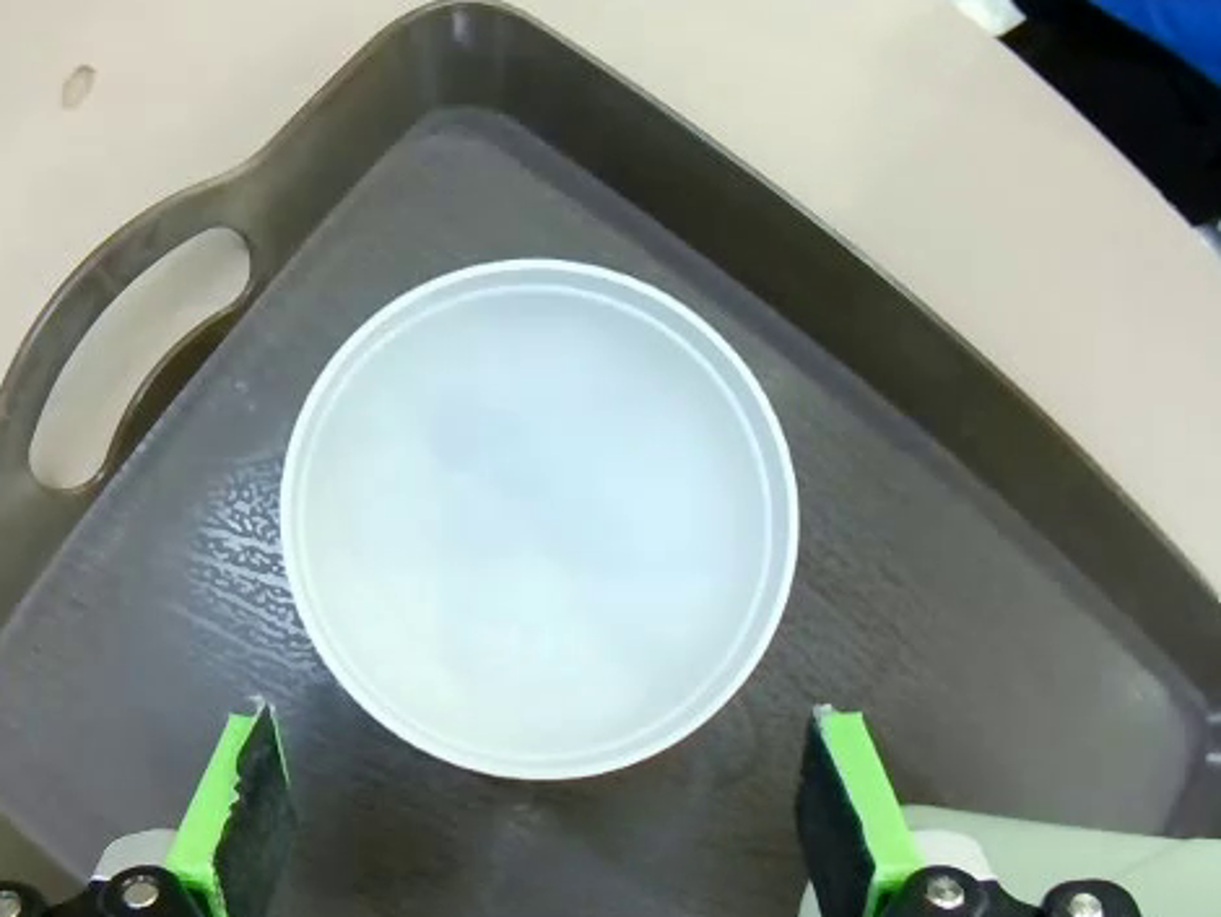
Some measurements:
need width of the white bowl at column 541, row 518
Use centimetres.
11.4 cm wide.
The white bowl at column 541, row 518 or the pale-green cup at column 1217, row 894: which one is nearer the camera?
The closer one is the pale-green cup.
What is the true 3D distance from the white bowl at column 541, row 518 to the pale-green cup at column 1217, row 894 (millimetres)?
They're about 181 mm apart.
